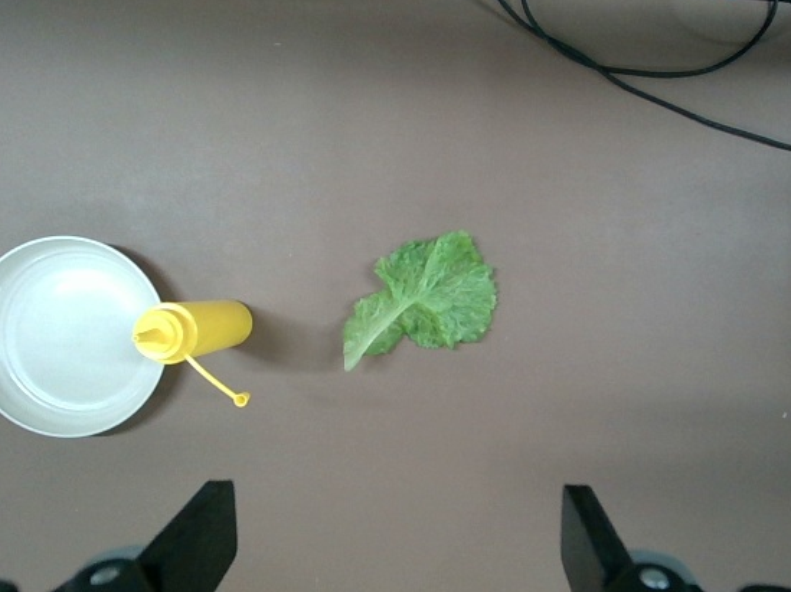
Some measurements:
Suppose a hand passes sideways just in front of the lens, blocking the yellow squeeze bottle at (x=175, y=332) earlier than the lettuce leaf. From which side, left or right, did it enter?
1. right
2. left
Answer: 2
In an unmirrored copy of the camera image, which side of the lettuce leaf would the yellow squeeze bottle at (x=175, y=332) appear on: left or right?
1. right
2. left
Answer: 2
